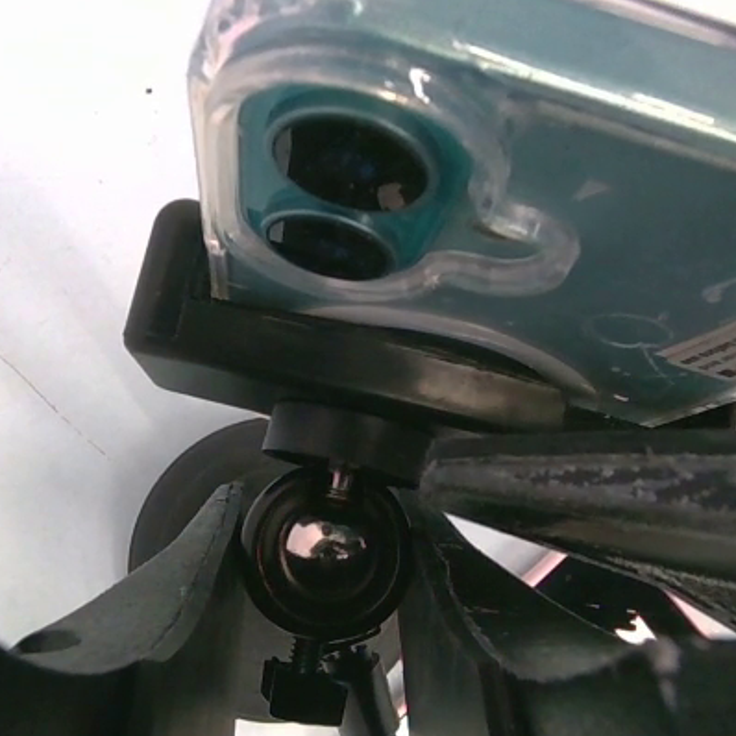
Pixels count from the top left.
Input: If a horizontal line swept up the image from its bottom edge, which would it touch first, the ball joint @ (x=326, y=552) or the cradle @ (x=293, y=346)?
Output: the ball joint
Input: Reading the image line by line, starting at the top like a page of text, which of the ball joint @ (x=326, y=552) or the cradle @ (x=293, y=346) comes later?
Output: the ball joint
